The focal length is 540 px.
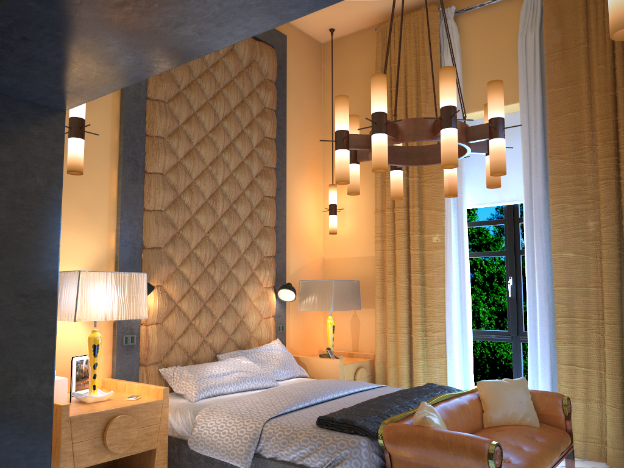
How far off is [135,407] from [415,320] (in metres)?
2.74

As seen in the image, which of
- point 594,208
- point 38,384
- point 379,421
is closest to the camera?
point 38,384

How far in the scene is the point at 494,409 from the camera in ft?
12.0

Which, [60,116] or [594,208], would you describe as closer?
[60,116]

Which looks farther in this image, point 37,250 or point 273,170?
point 273,170

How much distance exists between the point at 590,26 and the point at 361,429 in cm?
372

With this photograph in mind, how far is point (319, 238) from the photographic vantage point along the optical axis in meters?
6.02

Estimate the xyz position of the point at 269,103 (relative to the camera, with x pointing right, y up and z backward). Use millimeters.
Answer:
(-418, 1395, -5328)

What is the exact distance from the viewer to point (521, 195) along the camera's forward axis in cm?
500

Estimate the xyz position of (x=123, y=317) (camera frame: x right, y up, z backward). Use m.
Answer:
(-1.17, -0.44, -3.34)

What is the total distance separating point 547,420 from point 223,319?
264cm

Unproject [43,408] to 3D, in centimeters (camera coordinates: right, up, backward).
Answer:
(-113, -69, -227)

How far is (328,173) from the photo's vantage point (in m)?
6.08

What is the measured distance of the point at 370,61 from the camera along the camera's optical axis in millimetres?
5852

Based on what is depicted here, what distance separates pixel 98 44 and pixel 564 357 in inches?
160

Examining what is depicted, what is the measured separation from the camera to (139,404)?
3272 mm

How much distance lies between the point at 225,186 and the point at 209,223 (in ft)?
1.31

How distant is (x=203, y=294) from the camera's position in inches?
178

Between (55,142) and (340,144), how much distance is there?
155cm

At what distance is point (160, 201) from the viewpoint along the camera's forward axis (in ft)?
13.8

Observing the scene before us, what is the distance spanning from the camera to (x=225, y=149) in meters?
4.84

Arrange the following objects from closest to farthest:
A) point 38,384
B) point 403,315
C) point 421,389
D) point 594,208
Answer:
1. point 38,384
2. point 421,389
3. point 594,208
4. point 403,315

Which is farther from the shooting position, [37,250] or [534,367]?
[534,367]
